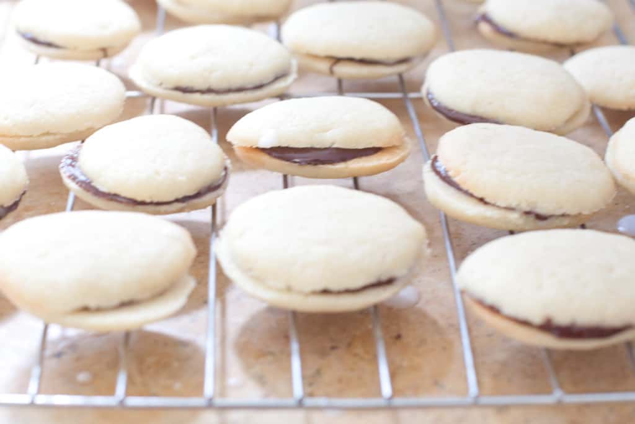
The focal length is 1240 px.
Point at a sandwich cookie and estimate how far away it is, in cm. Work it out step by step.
Pixel: (321, 248)
Edges: (216, 244), (428, 250)
Size in pixels = sqrt((428 - 216)^2 + (250 - 244)^2) = 212 px
Physical size ≈ 5.8 cm
Depth = focal length * physical size / size in pixels = 1240 * 5.8 / 212 = 33.9 cm
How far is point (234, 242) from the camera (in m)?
0.34
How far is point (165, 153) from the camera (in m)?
0.37
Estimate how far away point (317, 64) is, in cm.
44.9
